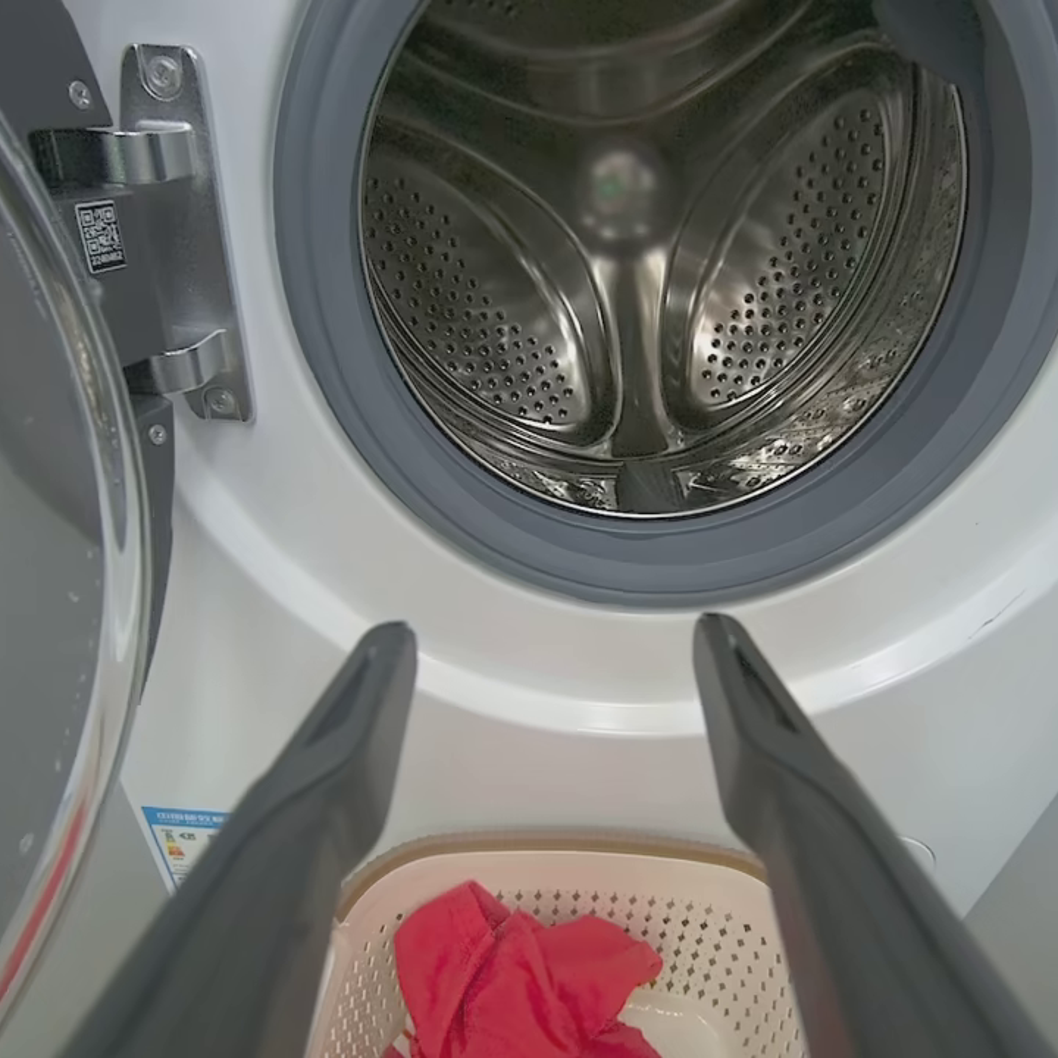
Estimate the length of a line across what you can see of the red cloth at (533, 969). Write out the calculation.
Actual size ≈ 15.0 cm
Endpoints: (398, 969), (659, 969)
Size in the image = 659 − 398 = 261 px
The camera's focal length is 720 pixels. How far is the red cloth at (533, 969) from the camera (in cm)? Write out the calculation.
Distance = focal length × actual size ÷ size in the image = 720 × 15.0 ÷ 261 = 41.4 cm
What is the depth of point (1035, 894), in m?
0.573
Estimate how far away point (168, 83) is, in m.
0.251
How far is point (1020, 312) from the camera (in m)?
0.307
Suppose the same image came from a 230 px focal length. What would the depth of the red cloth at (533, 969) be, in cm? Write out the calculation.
Distance = focal length × actual size ÷ size in the image = 230 × 15.0 ÷ 261 = 13.2 cm
